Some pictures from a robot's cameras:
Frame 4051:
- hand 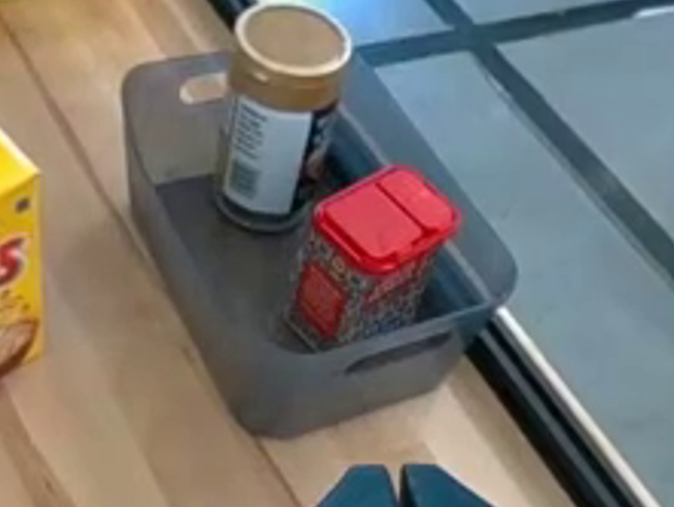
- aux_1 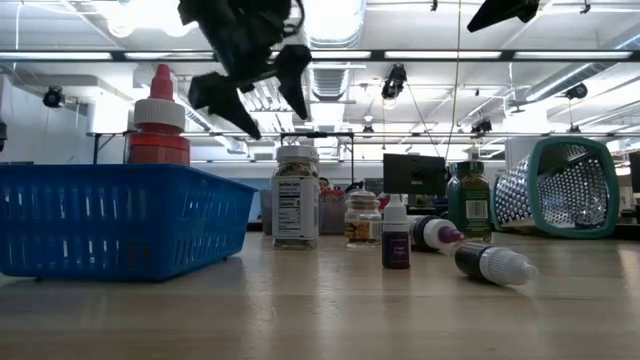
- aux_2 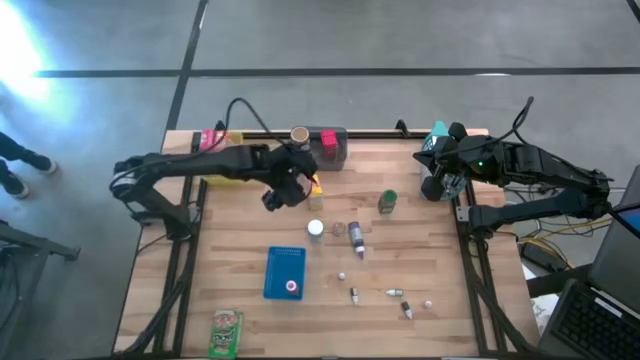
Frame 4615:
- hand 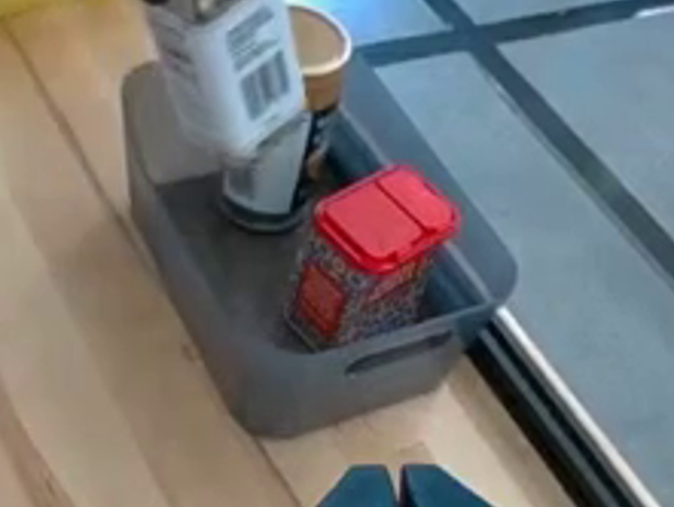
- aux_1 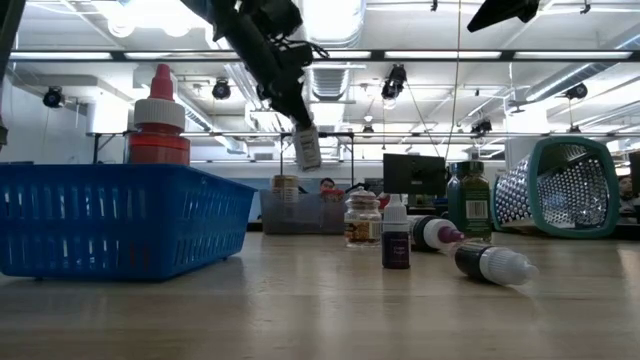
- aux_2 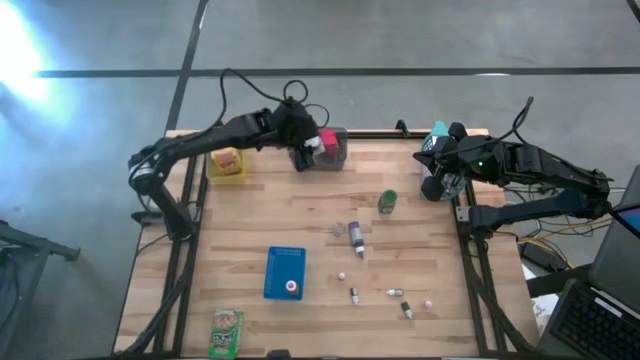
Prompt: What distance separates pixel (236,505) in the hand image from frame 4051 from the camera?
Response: 45 centimetres.

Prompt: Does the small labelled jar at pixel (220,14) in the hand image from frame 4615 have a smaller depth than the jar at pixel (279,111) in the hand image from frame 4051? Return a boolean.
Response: True

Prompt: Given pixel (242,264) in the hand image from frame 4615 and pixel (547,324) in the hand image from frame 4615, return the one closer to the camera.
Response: Pixel (242,264) in the hand image from frame 4615.

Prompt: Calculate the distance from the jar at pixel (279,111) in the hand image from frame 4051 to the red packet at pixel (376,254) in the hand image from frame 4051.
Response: 9 centimetres.

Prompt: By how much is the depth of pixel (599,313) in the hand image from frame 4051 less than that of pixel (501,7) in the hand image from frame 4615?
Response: 60 centimetres.

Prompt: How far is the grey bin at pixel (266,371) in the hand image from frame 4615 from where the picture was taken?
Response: 44 centimetres.

